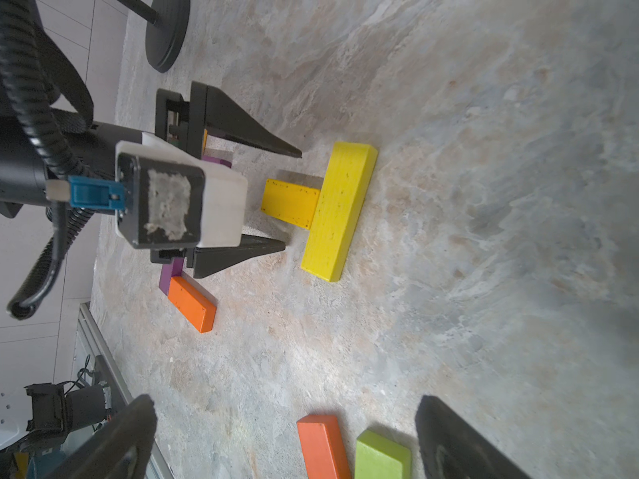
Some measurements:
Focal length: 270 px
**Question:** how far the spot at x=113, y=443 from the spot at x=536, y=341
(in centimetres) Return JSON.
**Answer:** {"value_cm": 18.1}

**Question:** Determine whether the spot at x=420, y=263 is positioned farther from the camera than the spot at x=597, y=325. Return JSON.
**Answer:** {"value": true}

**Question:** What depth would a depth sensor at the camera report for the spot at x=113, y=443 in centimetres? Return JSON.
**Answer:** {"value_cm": 6.3}

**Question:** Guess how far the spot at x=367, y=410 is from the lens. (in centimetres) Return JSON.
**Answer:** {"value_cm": 18.8}

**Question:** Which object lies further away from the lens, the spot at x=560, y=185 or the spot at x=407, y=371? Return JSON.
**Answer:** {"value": "spot at x=407, y=371"}

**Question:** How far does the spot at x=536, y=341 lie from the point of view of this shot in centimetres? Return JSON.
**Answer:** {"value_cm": 14.5}

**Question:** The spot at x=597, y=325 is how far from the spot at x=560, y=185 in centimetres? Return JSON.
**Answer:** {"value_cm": 6.1}

